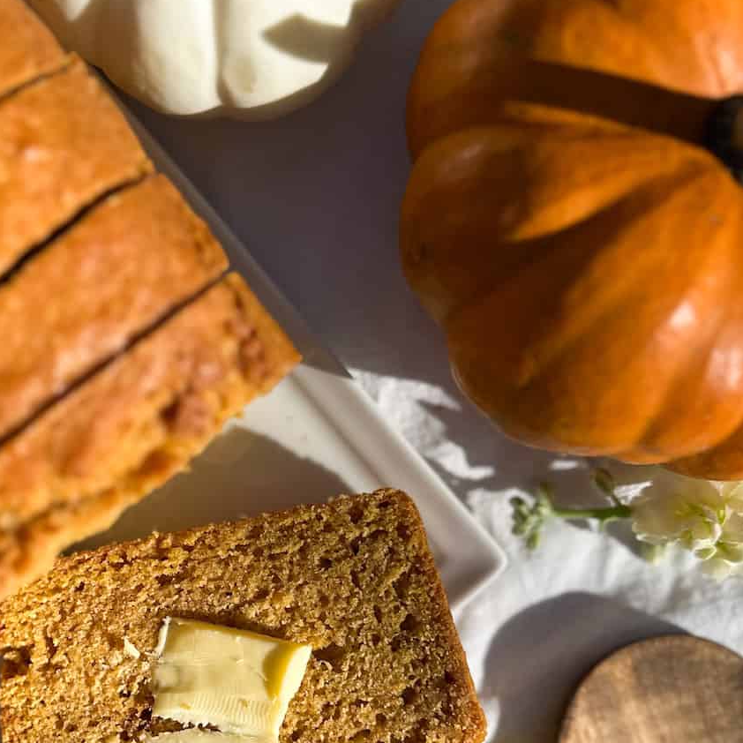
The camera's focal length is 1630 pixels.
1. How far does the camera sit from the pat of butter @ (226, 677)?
Roughly 36.7 cm.
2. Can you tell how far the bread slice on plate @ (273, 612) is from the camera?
That's 37.5 cm.
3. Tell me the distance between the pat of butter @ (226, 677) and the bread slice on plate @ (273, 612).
Just about 2.0 cm.
